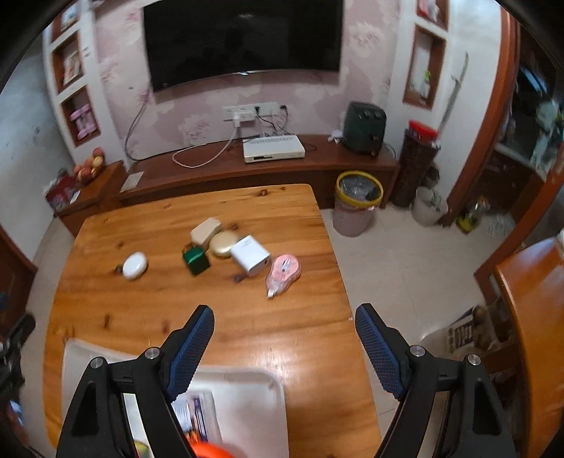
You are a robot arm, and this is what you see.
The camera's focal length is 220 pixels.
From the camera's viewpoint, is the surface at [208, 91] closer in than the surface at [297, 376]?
no

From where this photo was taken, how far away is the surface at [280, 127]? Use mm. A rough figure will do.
Close to 1228mm.

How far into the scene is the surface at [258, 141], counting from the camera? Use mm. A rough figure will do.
Estimated at 1129mm.

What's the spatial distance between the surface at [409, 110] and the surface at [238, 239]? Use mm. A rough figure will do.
Close to 1451mm.

